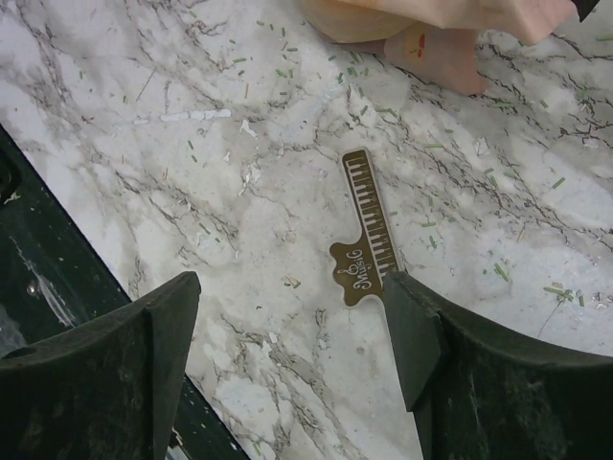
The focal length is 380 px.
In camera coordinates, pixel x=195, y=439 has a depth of 30.8 centimetres.
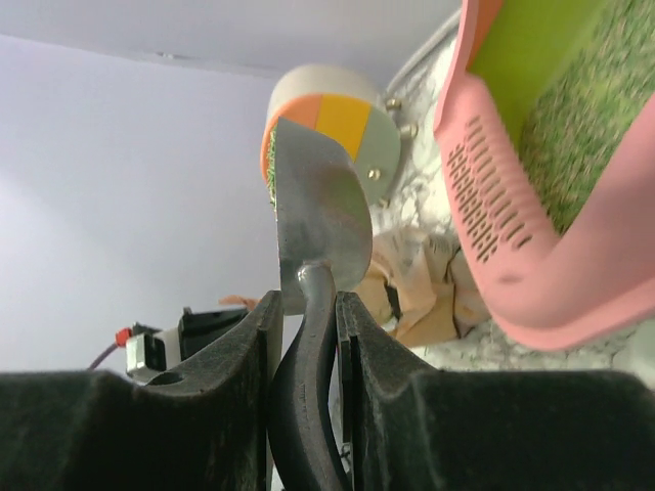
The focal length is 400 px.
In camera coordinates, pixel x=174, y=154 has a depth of 89.0 centimetres.
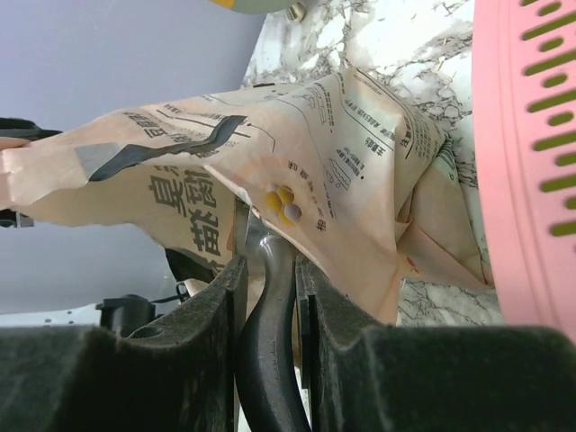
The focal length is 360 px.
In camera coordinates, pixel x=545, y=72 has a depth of 10.8 centimetres.
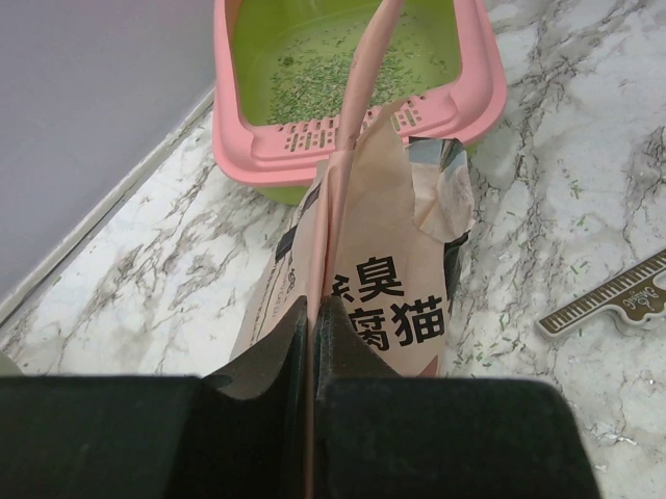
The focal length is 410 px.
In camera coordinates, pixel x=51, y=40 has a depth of 41.5 centimetres.
